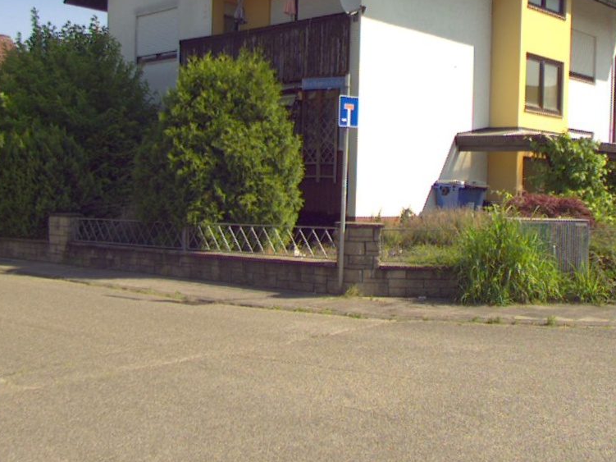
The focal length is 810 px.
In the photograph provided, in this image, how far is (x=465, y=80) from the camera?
64.4ft

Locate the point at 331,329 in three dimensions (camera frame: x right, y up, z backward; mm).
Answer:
(241, -1021, -8903)

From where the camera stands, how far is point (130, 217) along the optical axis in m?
15.4

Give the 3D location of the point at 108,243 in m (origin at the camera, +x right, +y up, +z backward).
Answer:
(-4.39, -0.26, -17.58)

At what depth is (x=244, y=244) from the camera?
14747mm

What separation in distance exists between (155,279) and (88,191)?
464 cm

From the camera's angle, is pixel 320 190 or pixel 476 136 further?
pixel 476 136

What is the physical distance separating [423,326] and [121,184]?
1100 centimetres

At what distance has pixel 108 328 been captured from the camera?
27.9ft

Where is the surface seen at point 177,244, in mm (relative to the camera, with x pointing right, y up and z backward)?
(-2372, -242, -14558)

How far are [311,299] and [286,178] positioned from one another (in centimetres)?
434

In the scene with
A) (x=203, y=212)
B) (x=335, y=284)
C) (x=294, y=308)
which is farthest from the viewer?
(x=203, y=212)

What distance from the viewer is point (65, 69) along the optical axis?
748 inches

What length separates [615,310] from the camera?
1052cm

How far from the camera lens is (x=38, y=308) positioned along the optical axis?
9.92m

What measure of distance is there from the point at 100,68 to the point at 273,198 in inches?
291

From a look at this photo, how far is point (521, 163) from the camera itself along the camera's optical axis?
20132mm

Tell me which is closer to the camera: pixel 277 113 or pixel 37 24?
pixel 277 113

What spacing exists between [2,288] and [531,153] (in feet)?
44.6

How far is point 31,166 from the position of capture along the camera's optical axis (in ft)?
56.7

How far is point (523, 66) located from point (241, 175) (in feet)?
29.1

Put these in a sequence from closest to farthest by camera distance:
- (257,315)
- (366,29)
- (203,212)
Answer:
(257,315), (203,212), (366,29)

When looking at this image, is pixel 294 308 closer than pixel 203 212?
Yes
